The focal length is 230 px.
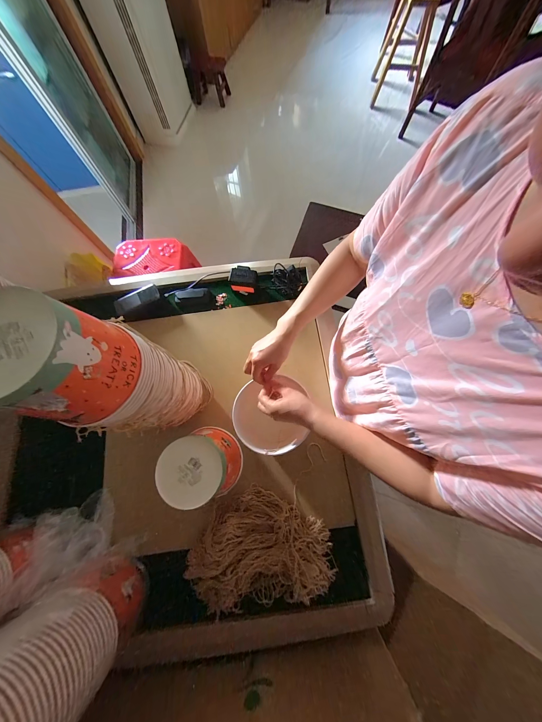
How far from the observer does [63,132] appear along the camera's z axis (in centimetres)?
143.7

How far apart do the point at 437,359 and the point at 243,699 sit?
2.185 ft

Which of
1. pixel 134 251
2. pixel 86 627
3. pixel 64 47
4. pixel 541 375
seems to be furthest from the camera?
pixel 64 47

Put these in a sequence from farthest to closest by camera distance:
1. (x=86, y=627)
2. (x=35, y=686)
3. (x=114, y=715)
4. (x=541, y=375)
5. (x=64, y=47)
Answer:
(x=64, y=47) > (x=114, y=715) > (x=86, y=627) > (x=35, y=686) > (x=541, y=375)

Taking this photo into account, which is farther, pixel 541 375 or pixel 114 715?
pixel 114 715

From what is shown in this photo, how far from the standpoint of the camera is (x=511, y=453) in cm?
20.0

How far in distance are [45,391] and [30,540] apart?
47.5 centimetres

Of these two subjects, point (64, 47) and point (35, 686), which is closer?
point (35, 686)

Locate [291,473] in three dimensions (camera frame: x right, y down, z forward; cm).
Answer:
(5.0, 27.5, 57.3)

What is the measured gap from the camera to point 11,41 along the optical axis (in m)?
1.115

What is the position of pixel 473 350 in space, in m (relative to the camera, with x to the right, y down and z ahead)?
(0.189, -0.010, 0.219)

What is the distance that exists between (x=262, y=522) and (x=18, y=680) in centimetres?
37.0

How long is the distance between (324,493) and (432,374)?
0.433m

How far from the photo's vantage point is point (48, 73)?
1.223 meters

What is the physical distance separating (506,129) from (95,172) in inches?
90.57

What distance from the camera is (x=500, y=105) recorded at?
0.611ft

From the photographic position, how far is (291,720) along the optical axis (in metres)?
0.381

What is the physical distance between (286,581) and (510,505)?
44.6 cm

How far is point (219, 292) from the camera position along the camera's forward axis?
716mm

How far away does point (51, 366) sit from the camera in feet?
0.784

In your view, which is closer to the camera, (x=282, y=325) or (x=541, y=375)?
(x=541, y=375)

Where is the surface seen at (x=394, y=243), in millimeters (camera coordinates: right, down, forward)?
(158, -151, 298)

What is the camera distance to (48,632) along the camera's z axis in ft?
1.065
